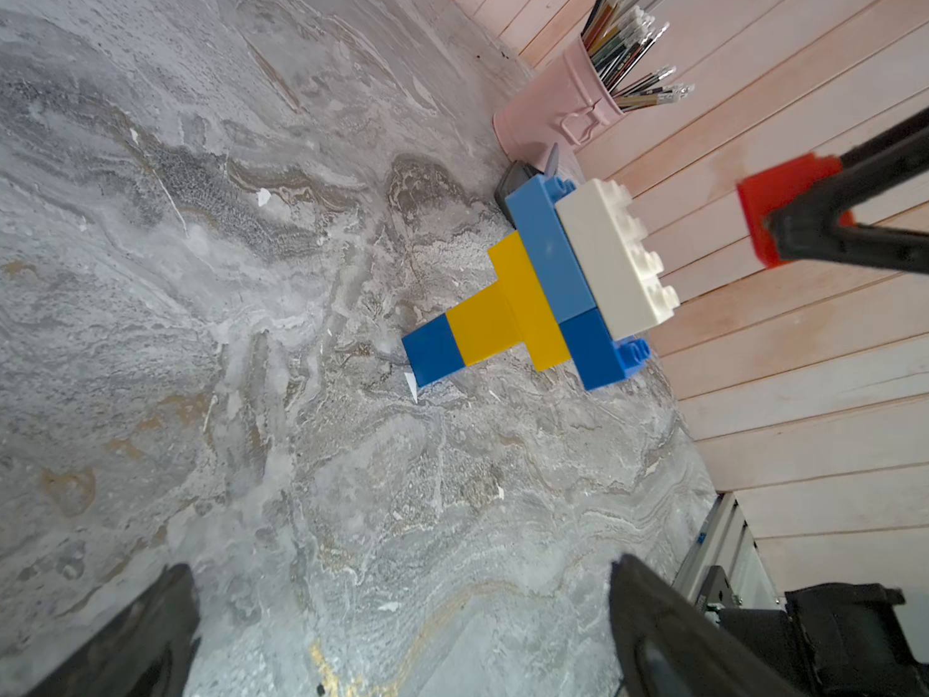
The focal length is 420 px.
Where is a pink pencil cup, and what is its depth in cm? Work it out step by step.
Pixel: (561, 109)
Edges: (531, 80), (579, 147)
Apparent size = √((579 − 531)² + (147 − 80)²) = 82 px
Physical size ≈ 8.5 cm
Distance from the camera = focal length × physical size ÷ apparent size = 420 × 8.5 ÷ 82 = 43.5 cm
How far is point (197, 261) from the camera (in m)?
0.191
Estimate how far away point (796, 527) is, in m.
0.590
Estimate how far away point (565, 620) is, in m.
0.274
